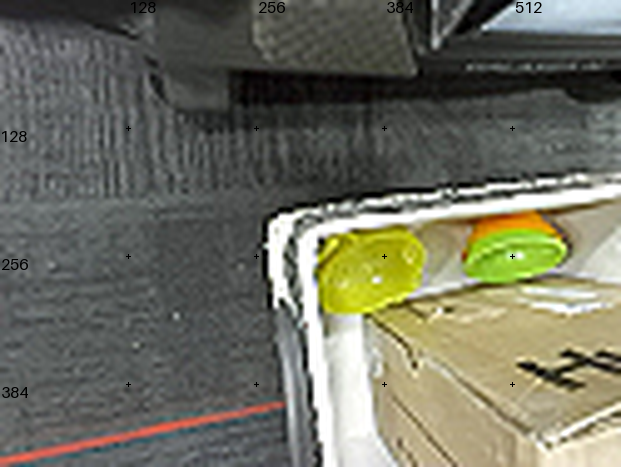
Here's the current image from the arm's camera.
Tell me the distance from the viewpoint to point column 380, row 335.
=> Approximately 0.434 m.
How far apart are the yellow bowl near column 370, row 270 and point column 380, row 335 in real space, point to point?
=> Approximately 0.082 m.
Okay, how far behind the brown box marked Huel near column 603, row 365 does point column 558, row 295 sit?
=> Approximately 0.165 m.
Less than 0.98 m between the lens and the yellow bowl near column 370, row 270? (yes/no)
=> Yes.
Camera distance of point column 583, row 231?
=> Approximately 0.484 m.
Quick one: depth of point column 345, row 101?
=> Approximately 0.503 m.
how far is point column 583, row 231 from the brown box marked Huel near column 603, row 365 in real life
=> Approximately 0.282 m.
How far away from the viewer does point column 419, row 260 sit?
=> Approximately 0.454 m.
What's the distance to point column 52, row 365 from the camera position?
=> Approximately 0.463 m.
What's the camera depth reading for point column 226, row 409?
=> Approximately 0.497 m.
